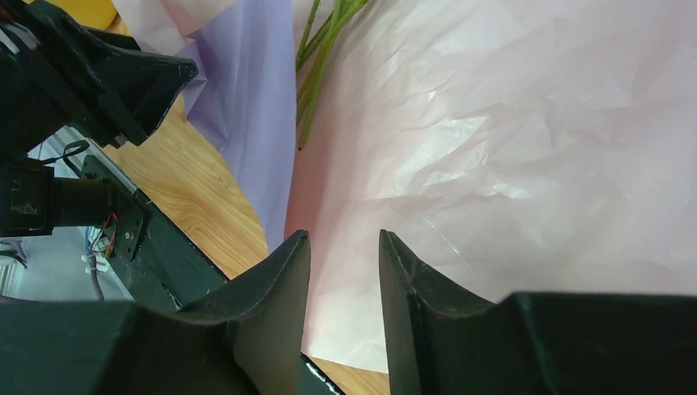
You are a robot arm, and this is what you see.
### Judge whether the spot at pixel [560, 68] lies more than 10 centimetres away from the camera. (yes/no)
yes

